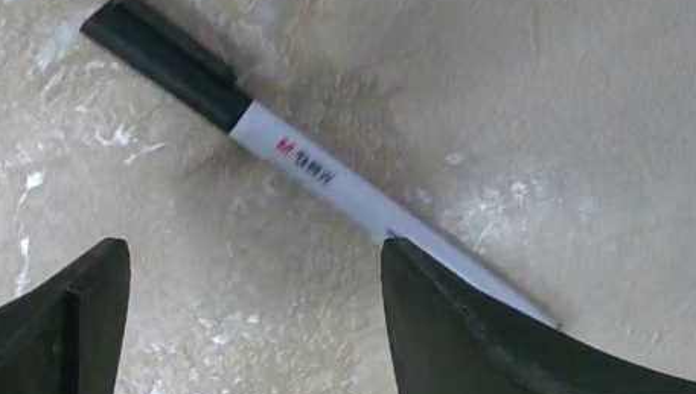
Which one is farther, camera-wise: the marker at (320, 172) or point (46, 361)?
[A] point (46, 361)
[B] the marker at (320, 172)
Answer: B
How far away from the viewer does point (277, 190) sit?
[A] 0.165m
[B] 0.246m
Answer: A
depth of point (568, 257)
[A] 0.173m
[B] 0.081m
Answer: A
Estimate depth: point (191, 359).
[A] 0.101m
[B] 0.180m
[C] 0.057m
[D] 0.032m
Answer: B
